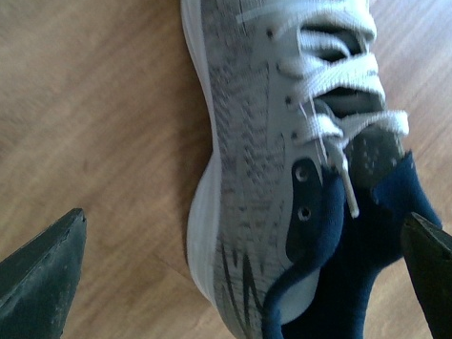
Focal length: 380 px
The sneaker at [279, 28] lies ahead of the gripper tips, along the gripper axis, by 7.6 centimeters.
In the photo, the sneaker at [279, 28] is found to the right of the gripper.
The gripper, to aim squarely at the sneaker at [279, 28], must move in the image up.
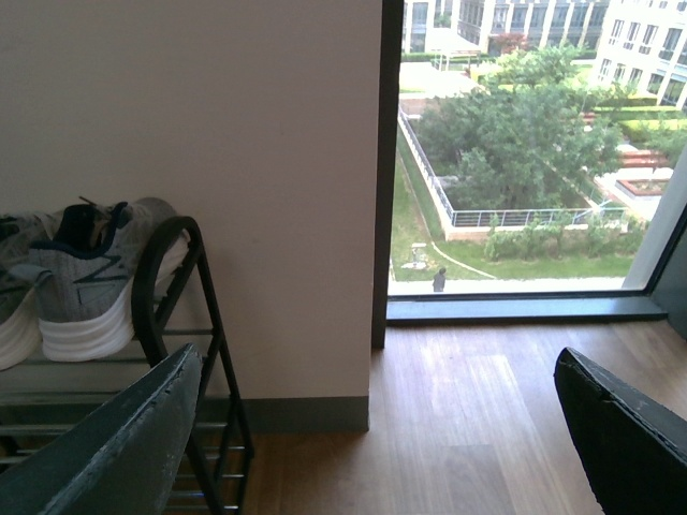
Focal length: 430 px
The sneaker at [82, 268] lies ahead of the gripper tips, along the gripper axis, by 23.8 centimeters.
In the photo, the sneaker at [82, 268] is found to the left of the gripper.
